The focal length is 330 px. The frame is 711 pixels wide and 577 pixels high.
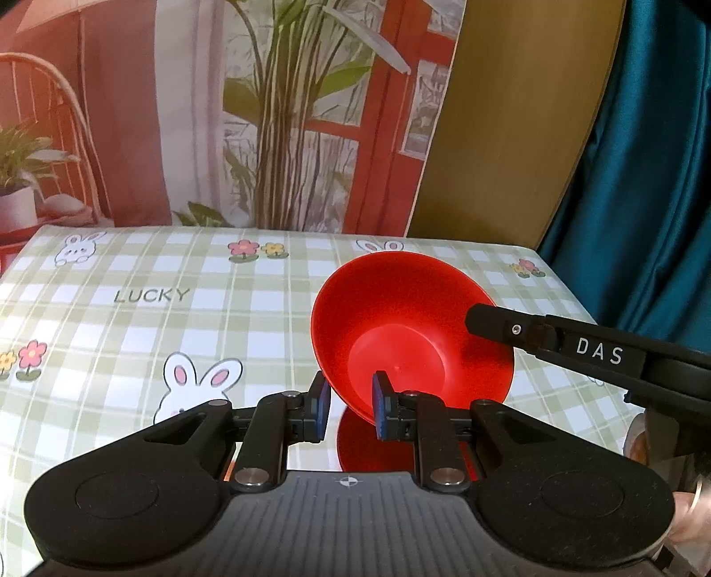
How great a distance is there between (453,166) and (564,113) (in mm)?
223

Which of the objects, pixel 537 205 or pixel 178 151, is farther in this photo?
pixel 537 205

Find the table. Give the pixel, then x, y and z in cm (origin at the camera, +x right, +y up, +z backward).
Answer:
[133,320], at (-20.8, -1.2, -28.5)

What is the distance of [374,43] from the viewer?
314 mm

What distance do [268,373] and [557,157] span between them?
54.9 centimetres

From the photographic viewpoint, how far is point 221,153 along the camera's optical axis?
0.390 metres

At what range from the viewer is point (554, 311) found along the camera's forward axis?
0.415 m

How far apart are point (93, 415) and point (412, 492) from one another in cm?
26.7

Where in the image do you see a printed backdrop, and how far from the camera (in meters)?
[222,111], 0.347 meters

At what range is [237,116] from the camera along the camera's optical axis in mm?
357

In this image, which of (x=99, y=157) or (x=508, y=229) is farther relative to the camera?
(x=508, y=229)

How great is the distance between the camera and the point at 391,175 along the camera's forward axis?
0.449 m

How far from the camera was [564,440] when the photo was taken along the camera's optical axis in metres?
0.067

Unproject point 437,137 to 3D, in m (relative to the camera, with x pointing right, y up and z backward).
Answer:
(0.136, 0.256, -0.447)

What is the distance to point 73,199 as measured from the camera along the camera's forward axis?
0.374m

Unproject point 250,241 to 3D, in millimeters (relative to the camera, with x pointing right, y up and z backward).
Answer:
(-122, 86, -417)

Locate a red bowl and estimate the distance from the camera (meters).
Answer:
(400,329), 0.213 meters

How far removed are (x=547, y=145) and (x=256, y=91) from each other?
17.58 inches

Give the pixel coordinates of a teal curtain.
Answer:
(645, 156)

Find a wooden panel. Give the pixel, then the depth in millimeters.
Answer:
[511, 124], 411 millimeters

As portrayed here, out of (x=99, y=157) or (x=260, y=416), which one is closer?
(x=260, y=416)

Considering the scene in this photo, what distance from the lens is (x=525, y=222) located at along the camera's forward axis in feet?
1.756
